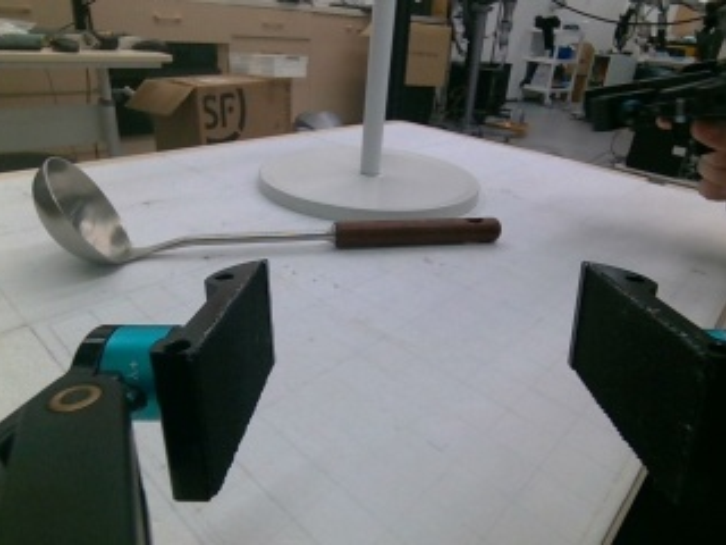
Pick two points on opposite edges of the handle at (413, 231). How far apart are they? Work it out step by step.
True size ≈ 12.5 cm
Endpoints: (334, 235), (499, 228)
Size in pixels = sqrt((499 - 334)^2 + (235 - 228)^2) = 165 px
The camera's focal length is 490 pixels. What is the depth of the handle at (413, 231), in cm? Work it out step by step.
Distance = focal length * true size / size in pixels = 490 * 12.5 / 165 = 37.1 cm
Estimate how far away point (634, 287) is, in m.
0.09
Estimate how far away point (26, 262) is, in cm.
29.8
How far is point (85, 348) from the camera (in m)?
0.08
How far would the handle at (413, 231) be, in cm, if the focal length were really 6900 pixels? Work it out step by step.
Distance = focal length * true size / size in pixels = 6900 * 12.5 / 165 = 522.7 cm
